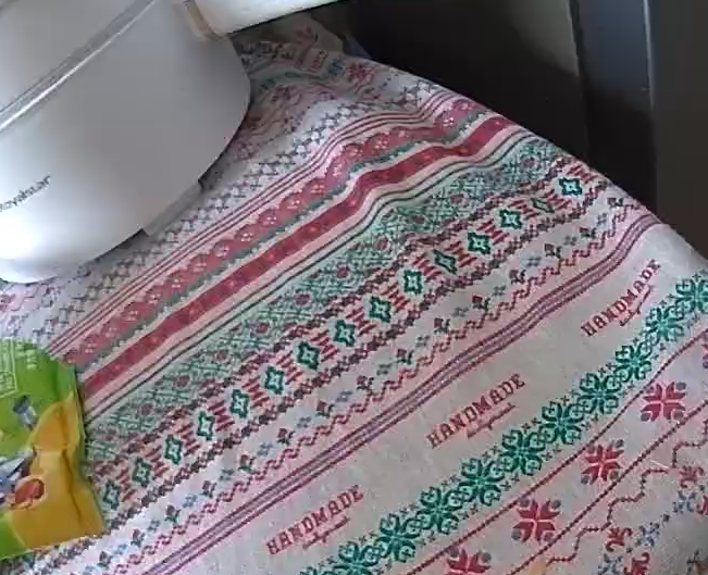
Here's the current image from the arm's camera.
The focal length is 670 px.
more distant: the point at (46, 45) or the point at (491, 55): point at (491, 55)
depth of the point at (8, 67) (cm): 27.5
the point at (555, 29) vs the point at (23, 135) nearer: point at (23, 135)
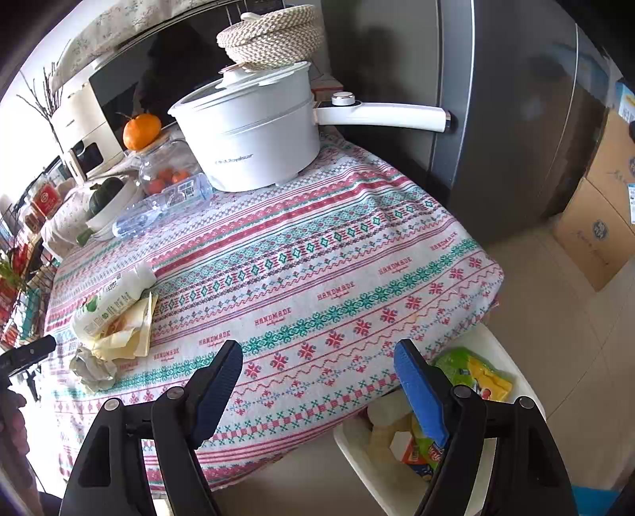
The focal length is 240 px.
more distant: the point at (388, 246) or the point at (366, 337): point at (388, 246)
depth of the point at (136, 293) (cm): 27.4
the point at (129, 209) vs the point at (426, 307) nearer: point at (426, 307)
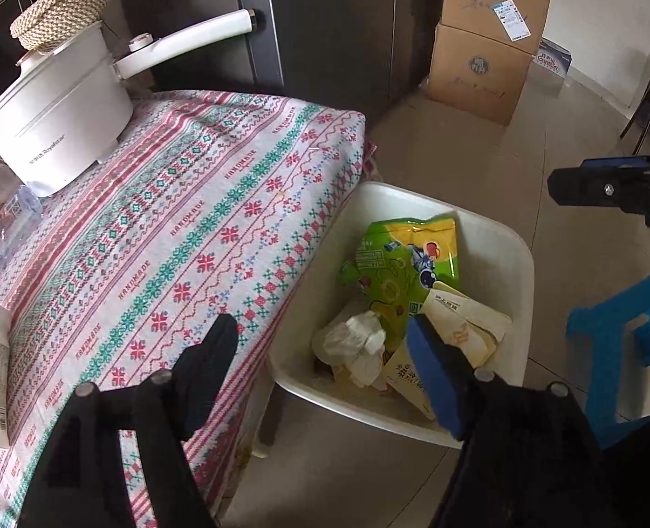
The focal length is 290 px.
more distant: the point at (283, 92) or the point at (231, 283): point at (283, 92)
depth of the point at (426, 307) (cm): 27.9
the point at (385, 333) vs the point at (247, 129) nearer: point at (247, 129)
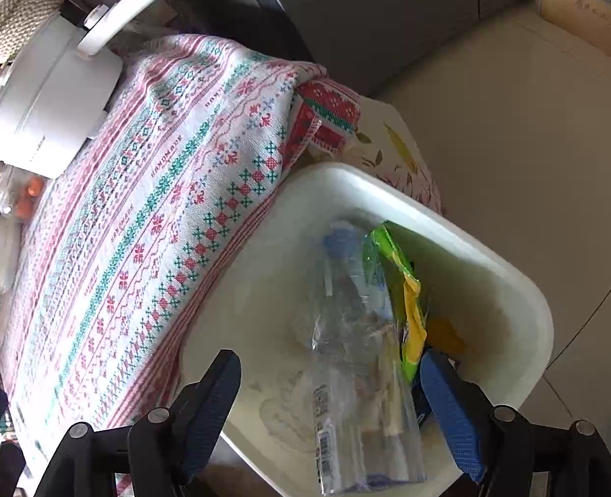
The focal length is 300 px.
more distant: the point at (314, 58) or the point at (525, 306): point at (314, 58)
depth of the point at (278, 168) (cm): 17.9
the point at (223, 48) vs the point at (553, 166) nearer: point at (223, 48)
